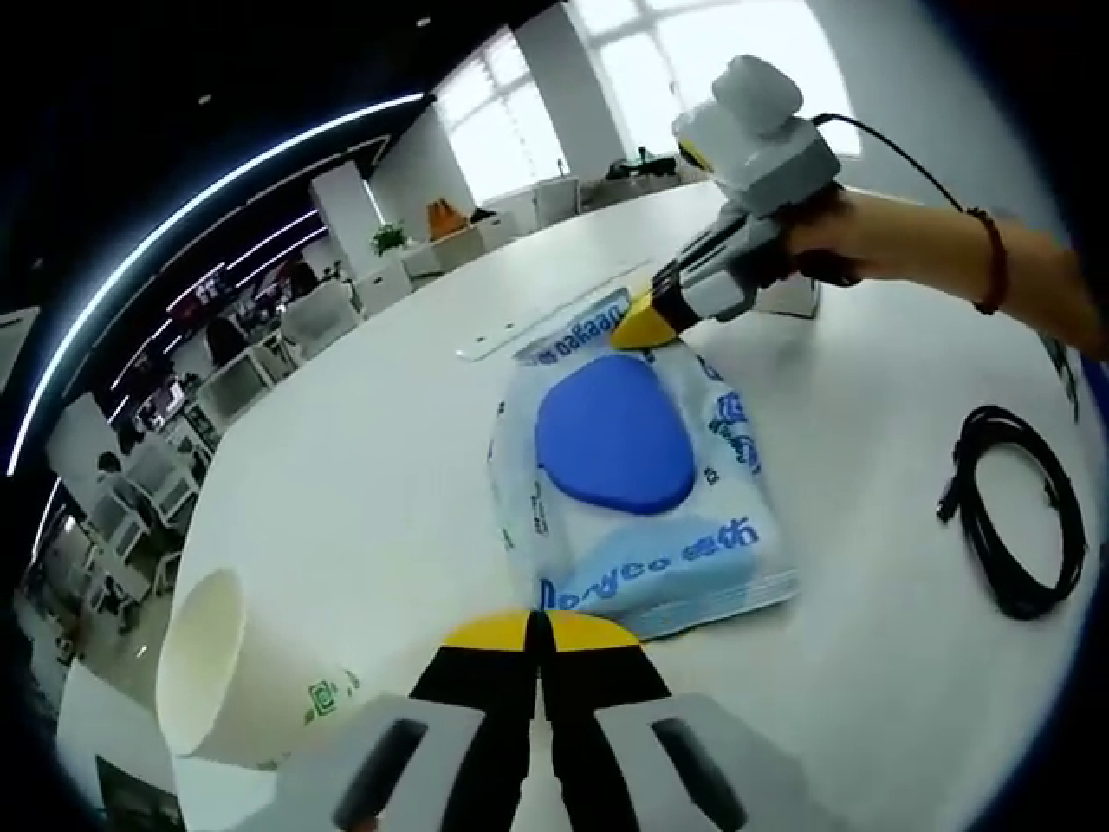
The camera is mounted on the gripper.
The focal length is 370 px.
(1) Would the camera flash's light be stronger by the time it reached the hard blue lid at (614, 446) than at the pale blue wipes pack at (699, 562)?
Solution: no
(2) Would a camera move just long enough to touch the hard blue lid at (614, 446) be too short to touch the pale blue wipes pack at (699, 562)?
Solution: no
